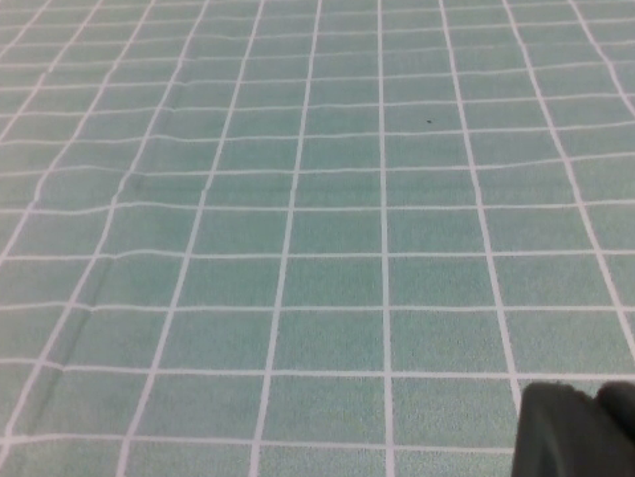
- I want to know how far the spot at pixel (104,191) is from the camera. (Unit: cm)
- 41.4 cm
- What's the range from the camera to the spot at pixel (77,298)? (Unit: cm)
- 34.2 cm
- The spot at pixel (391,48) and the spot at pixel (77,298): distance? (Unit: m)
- 0.284 m
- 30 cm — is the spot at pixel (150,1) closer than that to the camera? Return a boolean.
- false
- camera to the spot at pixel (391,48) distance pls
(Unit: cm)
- 53.0 cm
